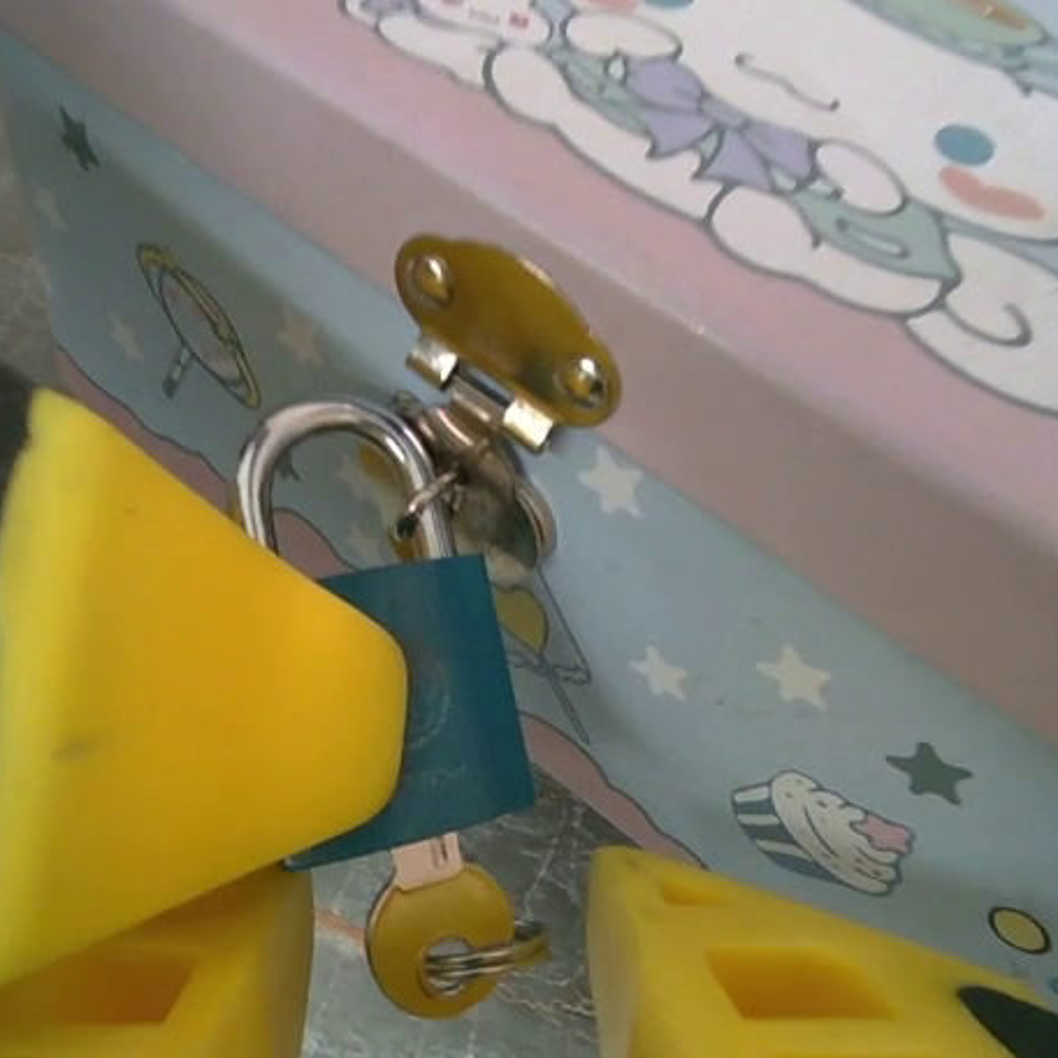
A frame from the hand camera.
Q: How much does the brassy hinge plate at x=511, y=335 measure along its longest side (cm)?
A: About 2.3cm.
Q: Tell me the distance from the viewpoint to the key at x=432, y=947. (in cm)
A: Somewhere near 8.5cm.
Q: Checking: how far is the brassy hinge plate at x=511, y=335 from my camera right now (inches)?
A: The depth is 3.1in.
